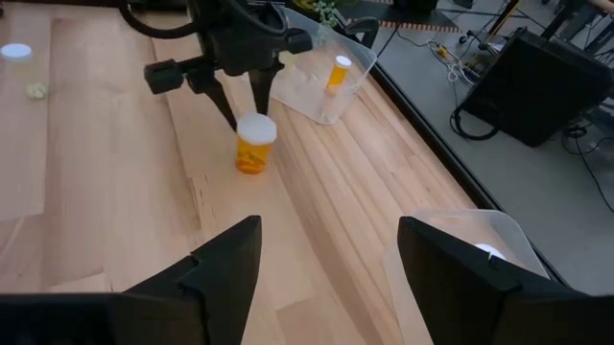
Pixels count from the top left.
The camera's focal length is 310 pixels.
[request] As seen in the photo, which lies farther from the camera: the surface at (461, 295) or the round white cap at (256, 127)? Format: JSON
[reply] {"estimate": "round white cap at (256, 127)"}
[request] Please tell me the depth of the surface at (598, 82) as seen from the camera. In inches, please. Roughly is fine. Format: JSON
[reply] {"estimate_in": 69}
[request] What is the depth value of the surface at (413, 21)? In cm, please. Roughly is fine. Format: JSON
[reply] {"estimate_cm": 309}
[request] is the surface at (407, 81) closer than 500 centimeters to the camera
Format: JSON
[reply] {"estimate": true}
